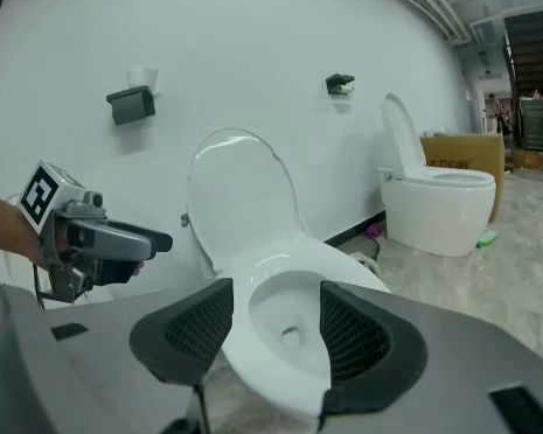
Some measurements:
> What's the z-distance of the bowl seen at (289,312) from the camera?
about 21.5 inches
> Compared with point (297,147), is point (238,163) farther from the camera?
no
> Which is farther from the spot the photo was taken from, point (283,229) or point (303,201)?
point (303,201)
